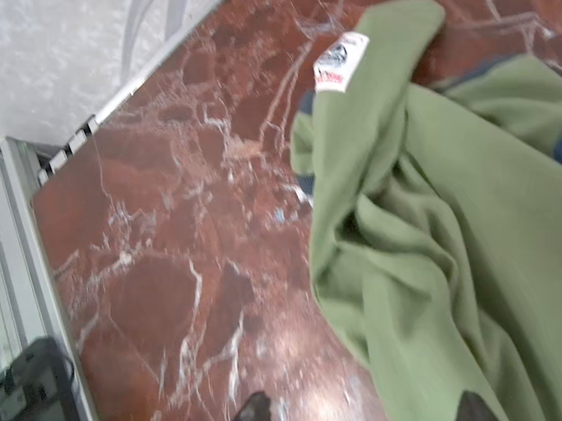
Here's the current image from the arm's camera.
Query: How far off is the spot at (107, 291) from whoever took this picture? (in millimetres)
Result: 364
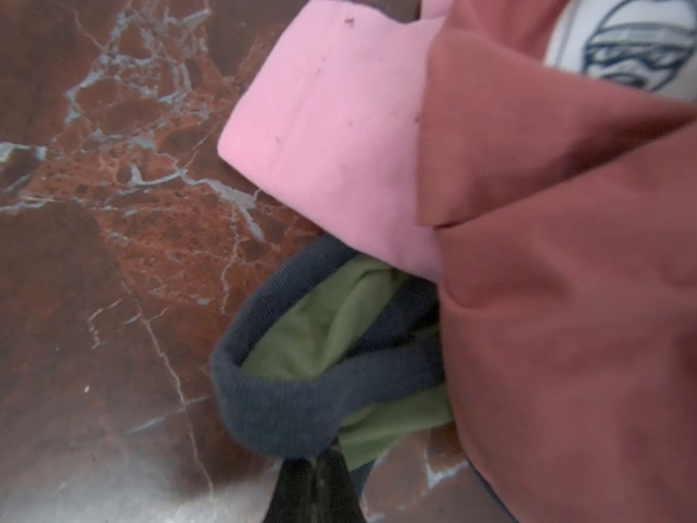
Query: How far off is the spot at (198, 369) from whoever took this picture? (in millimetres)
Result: 98
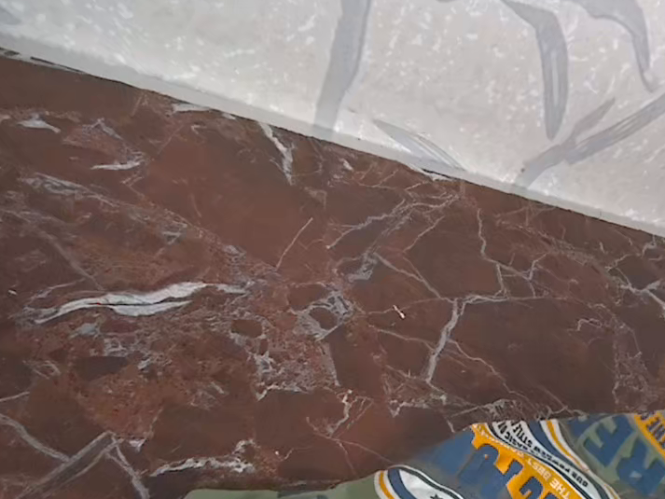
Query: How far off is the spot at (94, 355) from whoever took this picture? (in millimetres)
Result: 392
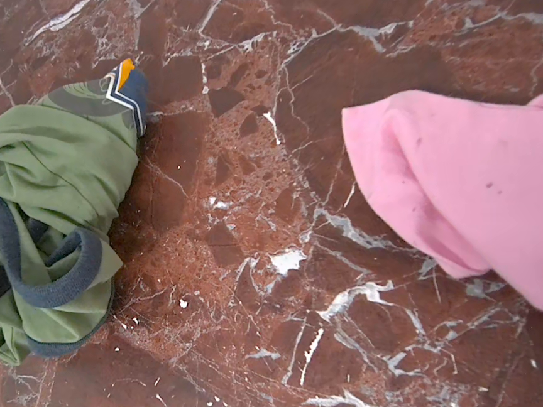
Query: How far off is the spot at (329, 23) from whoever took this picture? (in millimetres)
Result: 323
